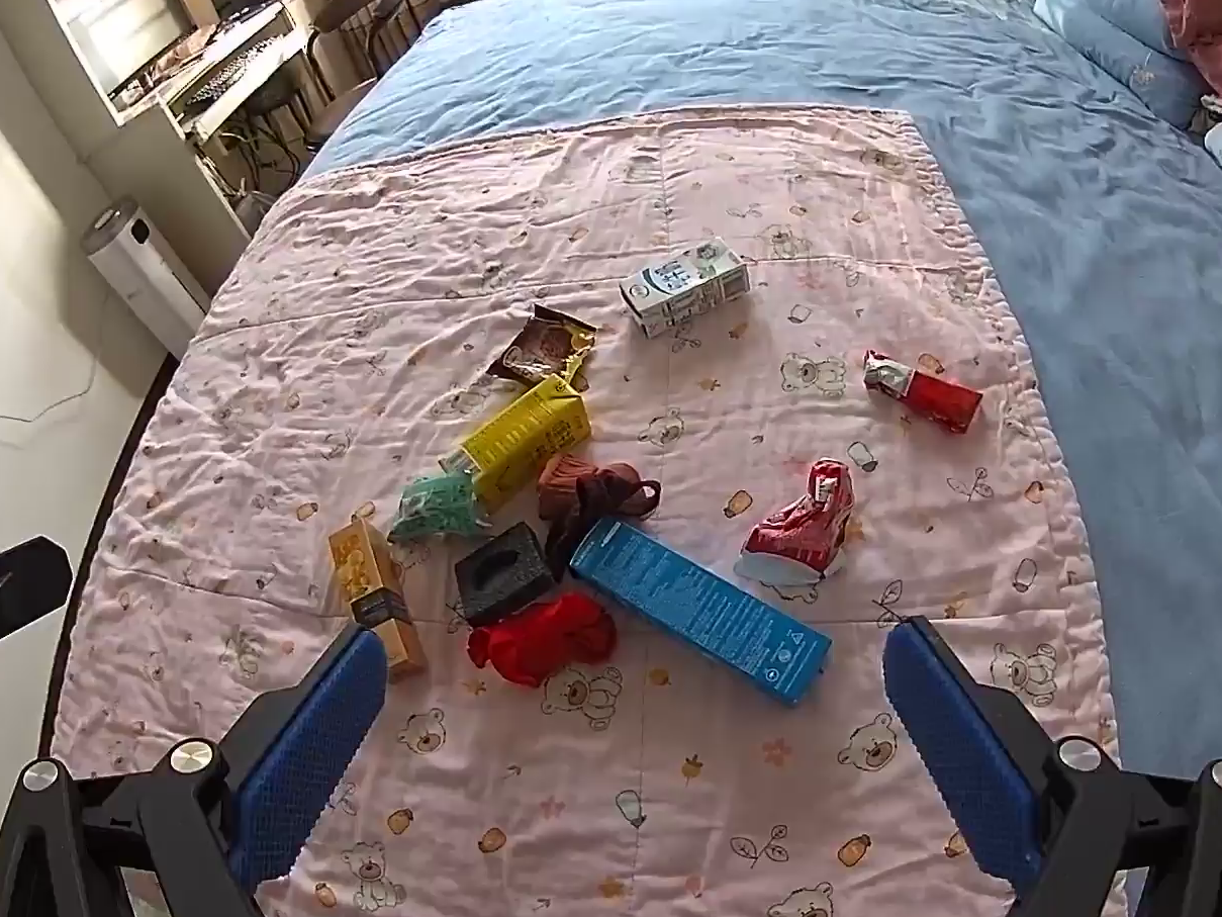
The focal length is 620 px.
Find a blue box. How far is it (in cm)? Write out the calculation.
Position in the image: (622, 560)
Edges: (682, 638), (717, 576)
Span in pixels = √((717 - 682)² + (638 - 576)²) = 71 px
Real span ≈ 4.5 cm
Depth = focal length · real span / span in pixels = 620 · 4.5 / 71 = 39.3 cm
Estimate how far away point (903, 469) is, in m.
0.45
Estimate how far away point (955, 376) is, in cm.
48.3
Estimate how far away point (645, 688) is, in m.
0.40
